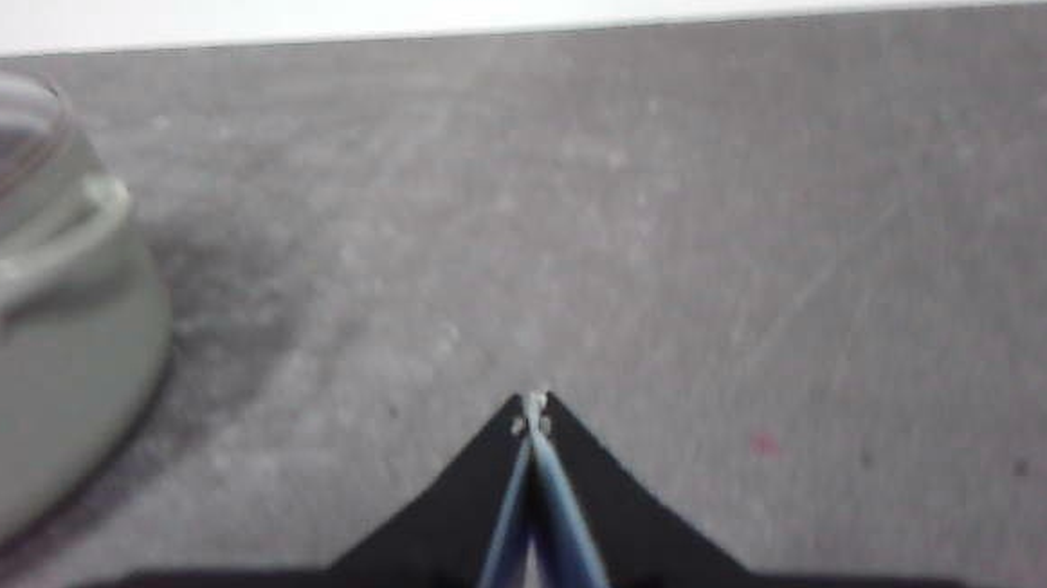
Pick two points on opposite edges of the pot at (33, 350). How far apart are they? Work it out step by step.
Physical size ~ 17.4 cm
Edges: (56, 92), (59, 501)
Size in the image = sqrt((59 - 56)**2 + (501 - 92)**2) = 409 px
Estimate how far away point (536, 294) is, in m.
0.422
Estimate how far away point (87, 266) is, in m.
0.306
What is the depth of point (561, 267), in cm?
43.8
